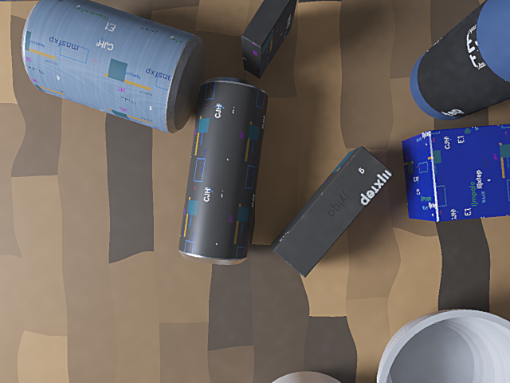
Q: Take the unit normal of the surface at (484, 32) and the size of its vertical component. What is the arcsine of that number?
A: 0 degrees.
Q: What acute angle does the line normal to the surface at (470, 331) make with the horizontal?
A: 27 degrees.
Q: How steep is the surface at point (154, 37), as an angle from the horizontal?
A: 29 degrees.
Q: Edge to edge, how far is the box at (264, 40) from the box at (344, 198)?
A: 9.7 cm.
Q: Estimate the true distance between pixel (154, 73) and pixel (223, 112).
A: 5.3 cm.
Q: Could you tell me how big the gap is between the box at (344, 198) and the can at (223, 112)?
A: 1.8 cm.
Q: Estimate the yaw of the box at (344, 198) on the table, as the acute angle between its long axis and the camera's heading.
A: 39 degrees.
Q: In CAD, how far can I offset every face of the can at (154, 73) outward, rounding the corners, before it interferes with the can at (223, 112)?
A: 0.5 cm.
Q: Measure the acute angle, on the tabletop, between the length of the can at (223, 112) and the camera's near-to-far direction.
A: 6 degrees.
